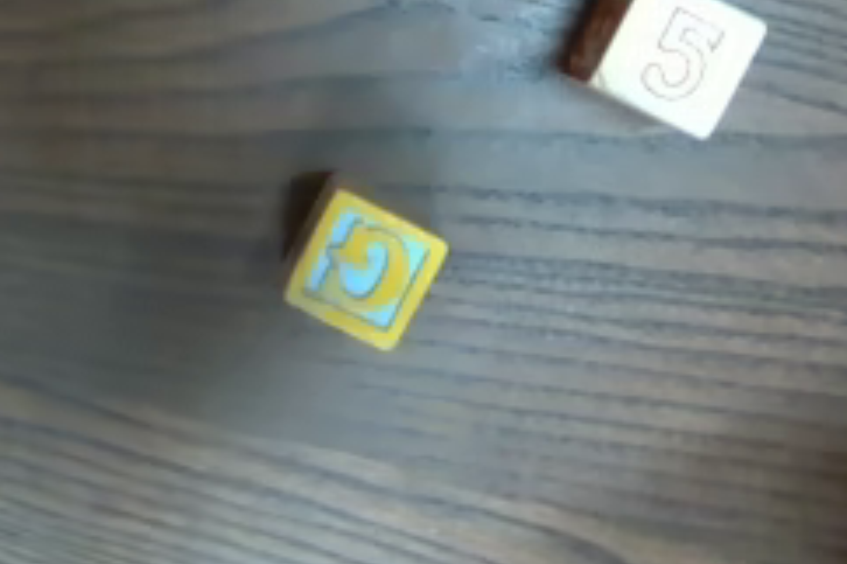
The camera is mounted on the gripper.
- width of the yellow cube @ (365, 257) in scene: 3.0 cm
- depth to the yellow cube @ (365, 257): 26.5 cm
